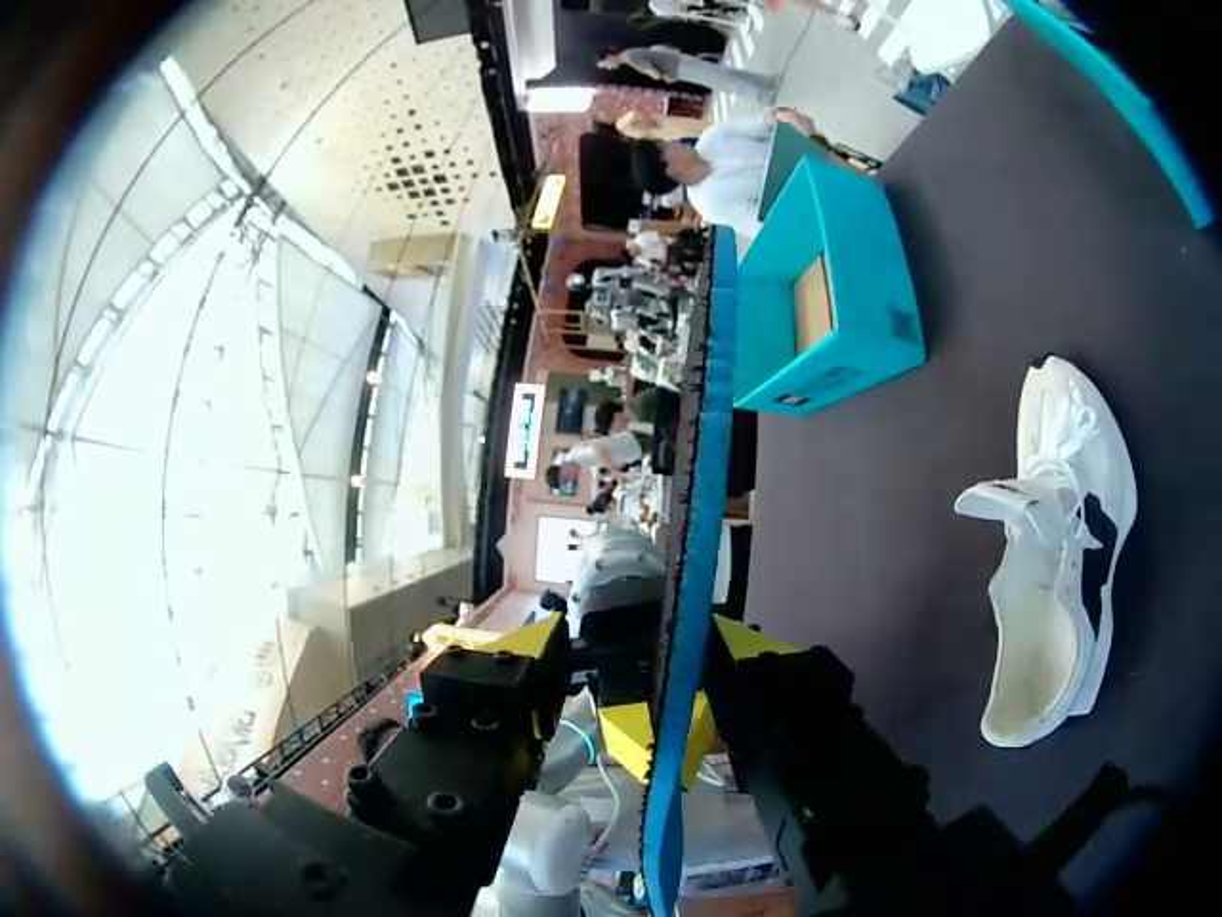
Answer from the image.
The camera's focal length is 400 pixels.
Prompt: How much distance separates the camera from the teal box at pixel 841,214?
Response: 38.6 cm.

